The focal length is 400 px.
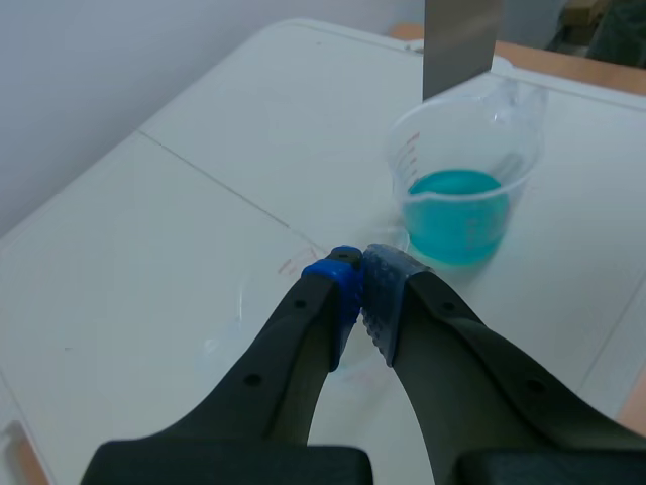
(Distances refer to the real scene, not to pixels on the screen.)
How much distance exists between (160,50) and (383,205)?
437 mm

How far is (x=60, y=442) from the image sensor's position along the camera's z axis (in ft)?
0.981

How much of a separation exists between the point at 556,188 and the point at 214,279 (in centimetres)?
29.4

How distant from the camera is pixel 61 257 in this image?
0.411 meters

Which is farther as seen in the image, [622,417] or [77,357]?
[77,357]

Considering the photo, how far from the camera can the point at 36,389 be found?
329 mm

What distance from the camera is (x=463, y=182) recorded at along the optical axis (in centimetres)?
31.1

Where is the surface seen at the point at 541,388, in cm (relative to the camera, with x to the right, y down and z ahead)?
(3.7, 2.4, 6.7)

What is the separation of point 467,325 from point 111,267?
387 mm

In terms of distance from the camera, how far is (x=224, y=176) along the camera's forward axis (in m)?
0.418

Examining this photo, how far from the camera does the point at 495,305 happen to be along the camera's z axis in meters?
0.277

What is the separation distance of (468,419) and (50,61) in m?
0.599

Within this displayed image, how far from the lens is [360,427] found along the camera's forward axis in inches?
10.05

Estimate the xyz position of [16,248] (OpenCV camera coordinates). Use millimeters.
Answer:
(-344, -2, 436)

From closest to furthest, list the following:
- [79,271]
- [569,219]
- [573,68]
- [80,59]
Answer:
[569,219]
[79,271]
[80,59]
[573,68]

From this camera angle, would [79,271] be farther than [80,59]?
No

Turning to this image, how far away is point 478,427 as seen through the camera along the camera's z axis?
2.84 inches
